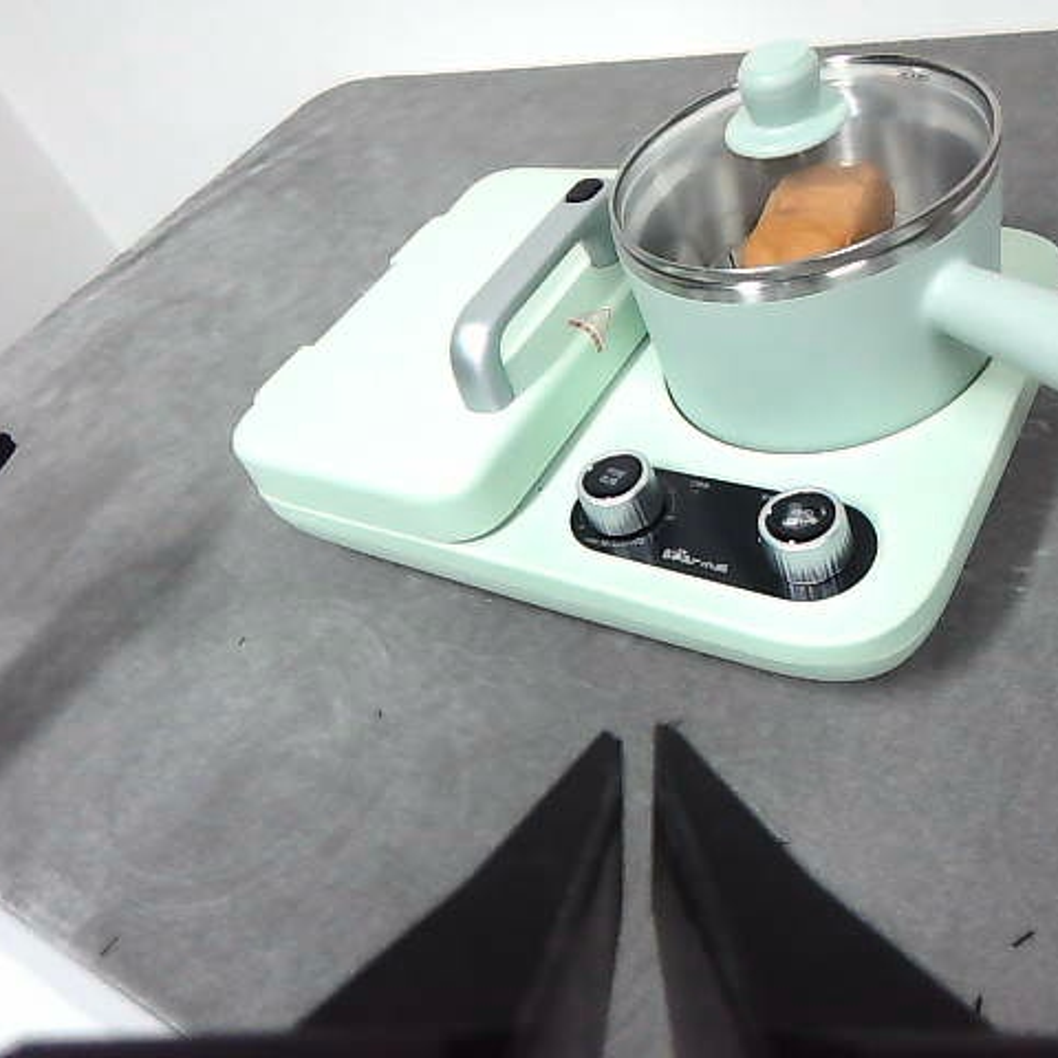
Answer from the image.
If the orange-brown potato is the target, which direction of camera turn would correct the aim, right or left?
right
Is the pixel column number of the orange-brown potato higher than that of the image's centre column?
yes
